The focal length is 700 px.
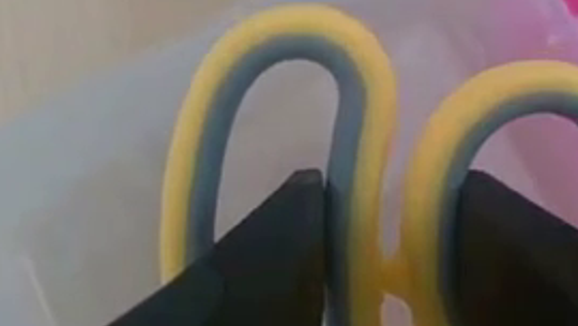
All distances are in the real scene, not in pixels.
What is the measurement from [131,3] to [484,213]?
108mm

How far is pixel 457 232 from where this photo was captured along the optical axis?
102 millimetres

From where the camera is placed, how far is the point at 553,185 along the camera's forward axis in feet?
0.50

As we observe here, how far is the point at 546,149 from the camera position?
151 mm

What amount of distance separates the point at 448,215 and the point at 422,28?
0.07 meters

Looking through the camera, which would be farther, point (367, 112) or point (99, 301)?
point (99, 301)

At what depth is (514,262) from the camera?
0.08 meters

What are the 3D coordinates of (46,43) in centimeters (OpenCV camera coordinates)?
(-5.7, -2.8, 16.5)

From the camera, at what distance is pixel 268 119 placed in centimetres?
15.8

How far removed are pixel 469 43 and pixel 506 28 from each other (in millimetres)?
10

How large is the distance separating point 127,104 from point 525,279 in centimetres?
10.8

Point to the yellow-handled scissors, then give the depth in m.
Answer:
(379, 119), 0.101 m

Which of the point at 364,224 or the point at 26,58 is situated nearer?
the point at 364,224

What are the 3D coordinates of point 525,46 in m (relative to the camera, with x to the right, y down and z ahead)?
(0.048, -0.024, 0.138)

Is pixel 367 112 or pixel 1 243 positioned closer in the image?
pixel 367 112

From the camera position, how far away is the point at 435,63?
5.98 inches

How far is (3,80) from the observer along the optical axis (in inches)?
6.45

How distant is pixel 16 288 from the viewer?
0.15 metres
